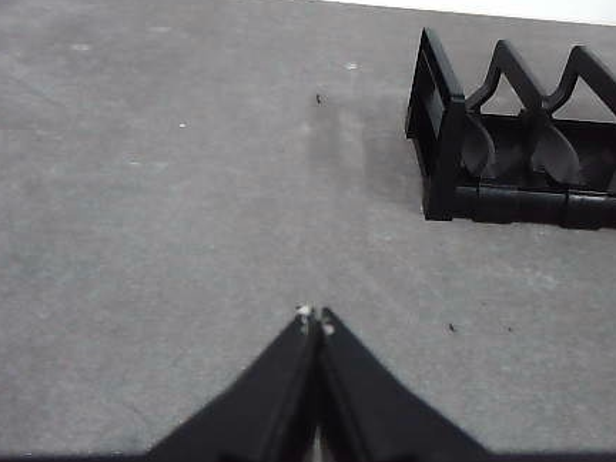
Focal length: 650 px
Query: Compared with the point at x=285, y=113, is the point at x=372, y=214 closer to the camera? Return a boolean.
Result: true
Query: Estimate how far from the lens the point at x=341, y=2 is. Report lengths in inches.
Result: About 28.2 inches from the camera.
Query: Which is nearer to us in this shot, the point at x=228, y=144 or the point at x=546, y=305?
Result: It's the point at x=546, y=305.
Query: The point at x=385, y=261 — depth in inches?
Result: Close to 13.6 inches.
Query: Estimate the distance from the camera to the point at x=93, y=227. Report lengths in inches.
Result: Looks like 13.8 inches.
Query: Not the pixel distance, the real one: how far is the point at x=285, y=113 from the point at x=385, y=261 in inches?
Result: Looks like 7.1 inches.
